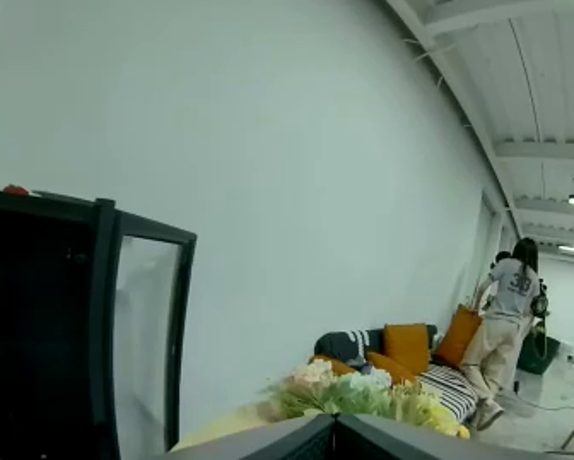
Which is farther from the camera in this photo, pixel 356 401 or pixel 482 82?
pixel 482 82

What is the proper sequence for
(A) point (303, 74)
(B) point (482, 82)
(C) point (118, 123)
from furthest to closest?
(B) point (482, 82), (A) point (303, 74), (C) point (118, 123)

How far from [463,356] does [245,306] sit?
1.721 m

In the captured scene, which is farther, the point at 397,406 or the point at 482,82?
the point at 482,82

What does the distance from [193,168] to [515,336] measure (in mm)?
2166

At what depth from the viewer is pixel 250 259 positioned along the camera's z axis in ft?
3.355

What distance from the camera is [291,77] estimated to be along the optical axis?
1.089 meters

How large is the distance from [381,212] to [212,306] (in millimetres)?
1102

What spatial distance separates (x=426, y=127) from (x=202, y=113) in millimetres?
1624

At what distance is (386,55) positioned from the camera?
1.457 metres

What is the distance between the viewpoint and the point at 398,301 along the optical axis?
172.7 cm

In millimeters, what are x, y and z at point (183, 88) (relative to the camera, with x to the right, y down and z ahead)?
(-352, -484, 852)

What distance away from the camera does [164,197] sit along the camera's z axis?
843mm

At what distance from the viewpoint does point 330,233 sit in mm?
1267

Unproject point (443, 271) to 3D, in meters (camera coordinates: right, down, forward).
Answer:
(1.497, 0.346, 2.184)

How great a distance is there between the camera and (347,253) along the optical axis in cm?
135.2

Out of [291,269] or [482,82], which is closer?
[291,269]

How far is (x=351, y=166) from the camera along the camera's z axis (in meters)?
1.327

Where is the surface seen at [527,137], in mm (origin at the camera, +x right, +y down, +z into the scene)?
(2493, -1170, 2112)

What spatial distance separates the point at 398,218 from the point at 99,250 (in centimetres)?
161.3

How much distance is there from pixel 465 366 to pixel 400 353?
66.8 cm

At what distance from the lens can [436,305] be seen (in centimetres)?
217.3

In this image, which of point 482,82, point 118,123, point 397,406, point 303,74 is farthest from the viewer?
point 482,82
